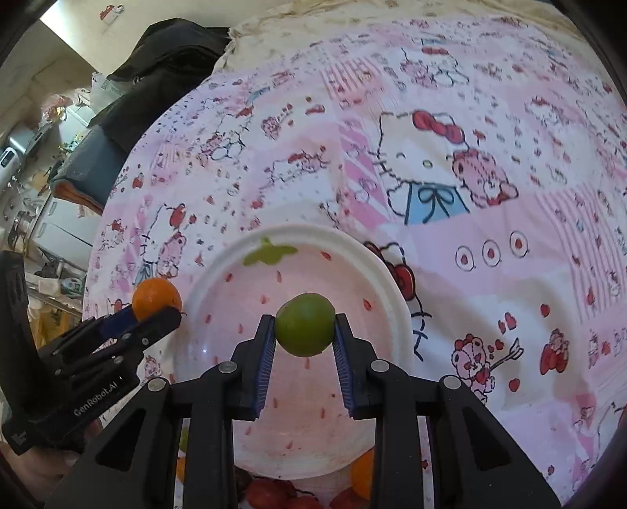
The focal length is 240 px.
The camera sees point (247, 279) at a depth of 21.1 centimeters.
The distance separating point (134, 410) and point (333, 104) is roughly 32.8 centimeters.
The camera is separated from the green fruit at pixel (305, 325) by 10.6 centimeters.
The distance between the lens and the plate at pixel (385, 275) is 14.7 centimeters.
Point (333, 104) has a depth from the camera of 25.5 centimeters.
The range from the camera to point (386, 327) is 14.3 centimeters.
